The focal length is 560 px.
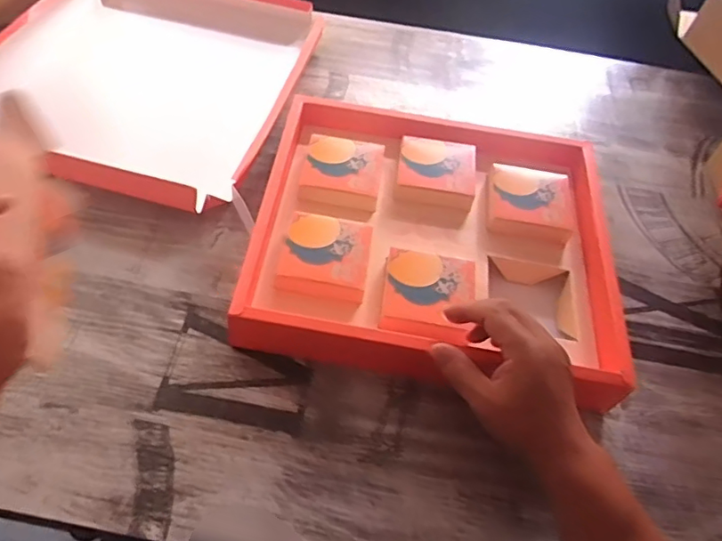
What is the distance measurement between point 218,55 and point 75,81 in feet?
0.67

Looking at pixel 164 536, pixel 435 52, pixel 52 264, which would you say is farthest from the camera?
pixel 435 52

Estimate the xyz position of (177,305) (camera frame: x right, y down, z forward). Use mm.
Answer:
(-184, 35, 552)

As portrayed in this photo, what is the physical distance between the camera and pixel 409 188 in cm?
63.8

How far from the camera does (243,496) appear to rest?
461 mm

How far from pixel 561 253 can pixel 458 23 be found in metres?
0.89

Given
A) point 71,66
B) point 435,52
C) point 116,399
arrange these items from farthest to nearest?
point 435,52, point 71,66, point 116,399

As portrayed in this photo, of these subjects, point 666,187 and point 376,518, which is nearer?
point 376,518

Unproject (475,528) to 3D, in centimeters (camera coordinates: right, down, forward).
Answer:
(9.4, 21.2, 47.3)

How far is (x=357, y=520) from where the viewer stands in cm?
46.4

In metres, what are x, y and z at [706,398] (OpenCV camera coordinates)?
(0.332, 0.123, 0.572)

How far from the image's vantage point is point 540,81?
856 millimetres

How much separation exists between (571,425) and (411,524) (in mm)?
152

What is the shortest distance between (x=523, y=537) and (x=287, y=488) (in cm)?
19.8

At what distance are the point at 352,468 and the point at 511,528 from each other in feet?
0.45

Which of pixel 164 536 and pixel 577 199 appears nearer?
pixel 164 536

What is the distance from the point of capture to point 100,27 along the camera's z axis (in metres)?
0.80

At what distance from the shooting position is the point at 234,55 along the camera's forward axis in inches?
32.33

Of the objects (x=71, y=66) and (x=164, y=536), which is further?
(x=71, y=66)

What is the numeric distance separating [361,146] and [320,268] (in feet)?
0.61

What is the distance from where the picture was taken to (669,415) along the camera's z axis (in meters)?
0.56

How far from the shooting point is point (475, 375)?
450 millimetres

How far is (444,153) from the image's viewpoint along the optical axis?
0.66 m
